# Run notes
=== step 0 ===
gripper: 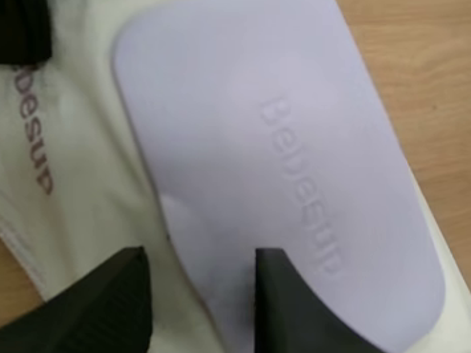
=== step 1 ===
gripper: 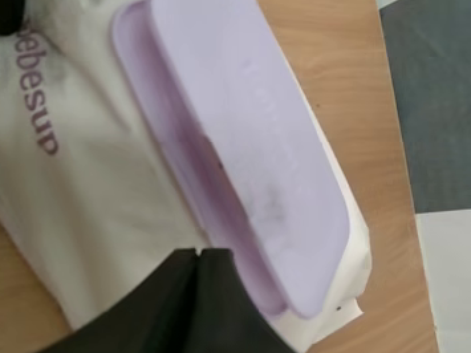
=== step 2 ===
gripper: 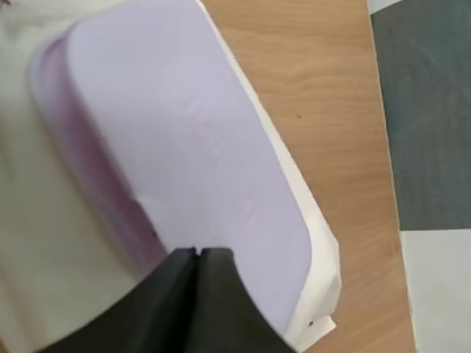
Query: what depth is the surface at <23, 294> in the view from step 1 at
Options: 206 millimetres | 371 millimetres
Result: 206 millimetres
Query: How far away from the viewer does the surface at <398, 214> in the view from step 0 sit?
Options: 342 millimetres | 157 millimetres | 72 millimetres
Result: 157 millimetres
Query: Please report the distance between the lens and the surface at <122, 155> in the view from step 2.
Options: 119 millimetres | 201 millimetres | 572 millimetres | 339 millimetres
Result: 119 millimetres
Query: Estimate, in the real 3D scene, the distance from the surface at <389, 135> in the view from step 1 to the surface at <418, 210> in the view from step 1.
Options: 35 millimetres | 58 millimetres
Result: 58 millimetres
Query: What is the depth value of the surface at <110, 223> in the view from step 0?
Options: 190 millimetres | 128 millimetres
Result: 128 millimetres
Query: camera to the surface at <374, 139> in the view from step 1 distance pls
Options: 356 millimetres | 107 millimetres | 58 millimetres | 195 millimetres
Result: 356 millimetres
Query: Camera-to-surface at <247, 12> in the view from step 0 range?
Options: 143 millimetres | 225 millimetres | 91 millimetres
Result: 143 millimetres
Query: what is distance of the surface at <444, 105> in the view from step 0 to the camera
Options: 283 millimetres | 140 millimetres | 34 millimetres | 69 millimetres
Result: 283 millimetres
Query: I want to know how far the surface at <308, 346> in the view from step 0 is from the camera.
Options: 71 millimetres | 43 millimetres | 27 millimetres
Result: 71 millimetres
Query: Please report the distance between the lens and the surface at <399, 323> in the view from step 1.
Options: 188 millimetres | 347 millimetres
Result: 347 millimetres
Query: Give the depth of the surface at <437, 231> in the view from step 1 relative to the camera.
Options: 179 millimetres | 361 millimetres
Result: 361 millimetres
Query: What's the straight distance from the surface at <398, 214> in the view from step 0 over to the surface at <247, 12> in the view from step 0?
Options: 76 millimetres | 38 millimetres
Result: 76 millimetres
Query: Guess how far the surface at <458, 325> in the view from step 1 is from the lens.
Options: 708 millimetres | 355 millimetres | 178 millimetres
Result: 355 millimetres
